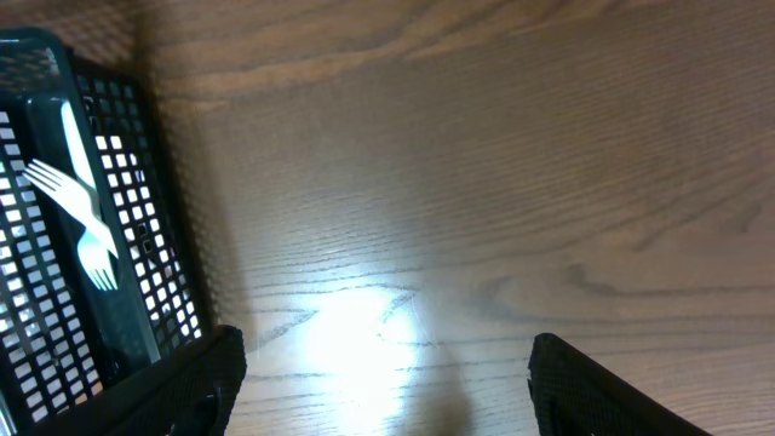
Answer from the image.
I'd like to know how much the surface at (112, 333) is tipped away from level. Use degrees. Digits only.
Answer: 4
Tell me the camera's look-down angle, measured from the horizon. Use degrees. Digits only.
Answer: 77
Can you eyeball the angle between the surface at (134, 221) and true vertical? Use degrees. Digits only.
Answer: 7
